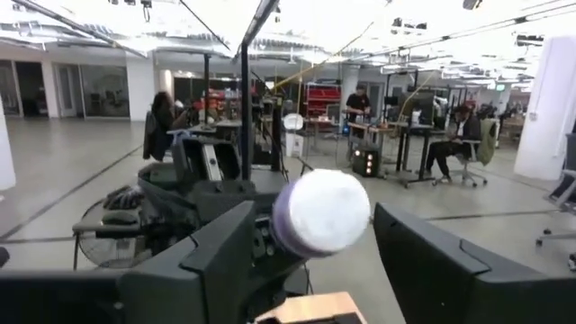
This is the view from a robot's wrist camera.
jaw tip to the cap at (321, 213) distance: 1.4cm
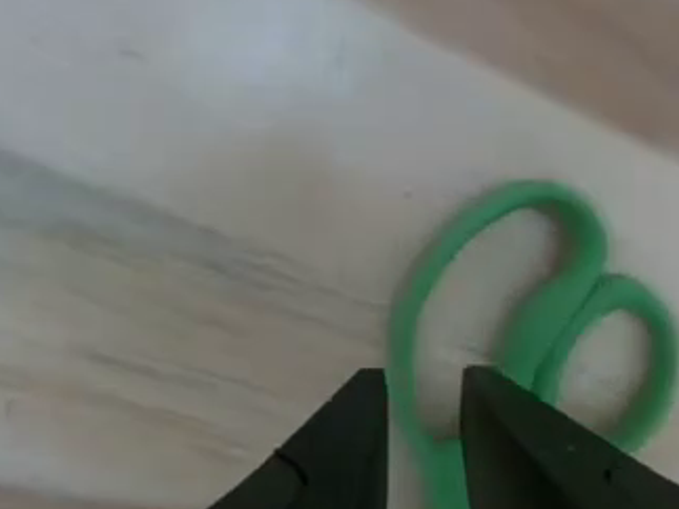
jaw tip to the scissors at (537, 318) distance: 2.9cm
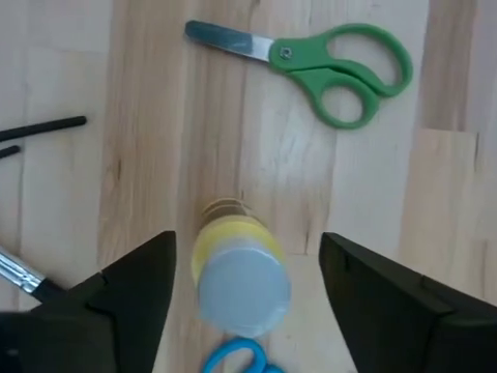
jaw tip to the small yellow paint bottle at (241, 271) distance: 1.9cm
